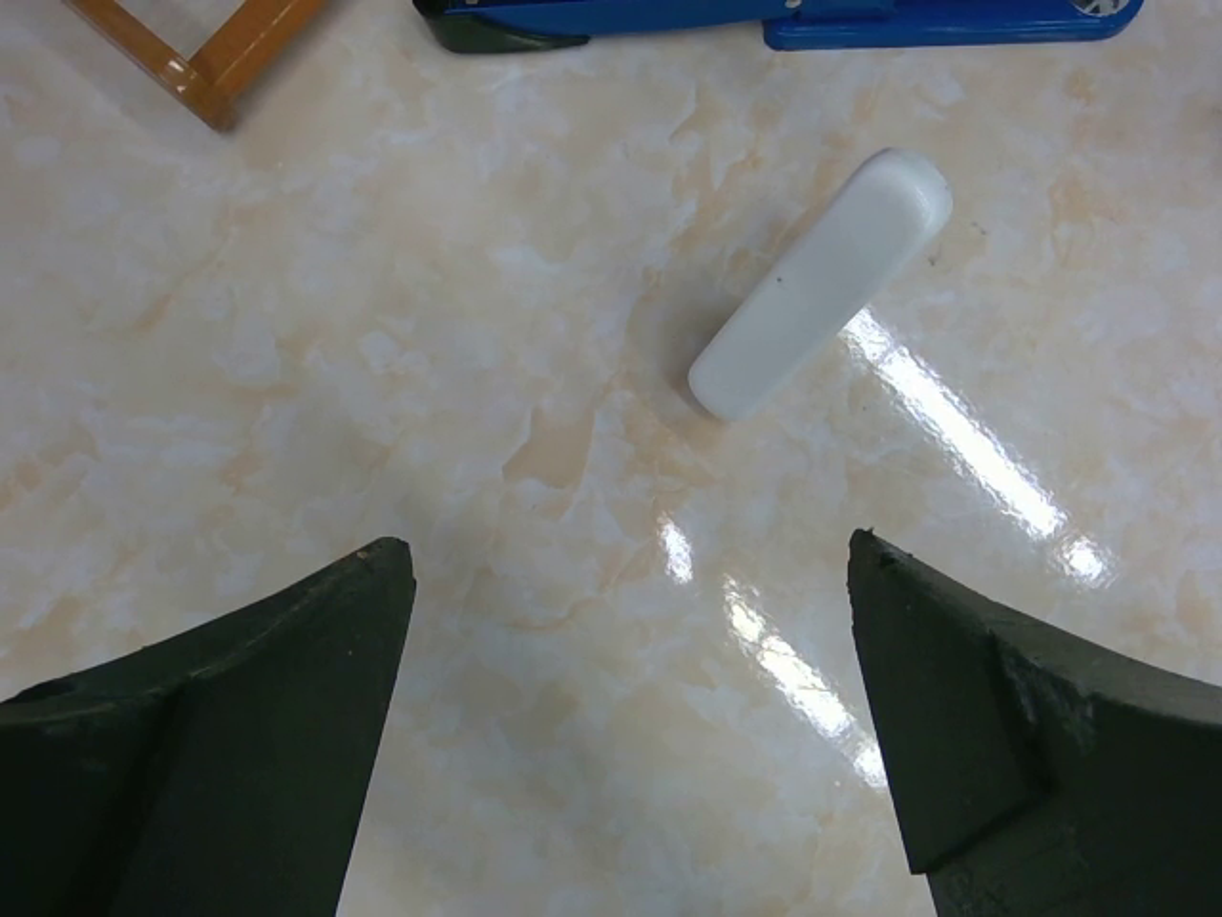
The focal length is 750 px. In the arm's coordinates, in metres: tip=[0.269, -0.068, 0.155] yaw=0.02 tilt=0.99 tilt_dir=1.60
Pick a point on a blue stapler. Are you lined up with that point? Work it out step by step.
Blue stapler: pixel (472, 27)
Where the gripper would land, going straight down: (638, 551)
Offset right in the picture ~ -0.062 m
Offset up in the picture ~ 0.200 m
Picture right, in the arm's axes = (cos(yaw), sin(yaw)) = (cos(0.02), sin(0.02)) = (1.000, 0.020)
Picture up, in the arm's axes = (-sin(yaw), cos(yaw)) = (-0.020, 1.000)
Move = offset right * picture right + offset up * picture up = -0.062 * (1.000, 0.020) + 0.200 * (-0.020, 1.000) = (-0.066, 0.199) m
Target = tip + move = (0.269, -0.068) + (-0.066, 0.199) = (0.203, 0.131) m
Distance to move = sqrt((-0.066)**2 + 0.199**2) = 0.210 m
Lined up (within 0.02 m)? 0.210 >= 0.02, so no
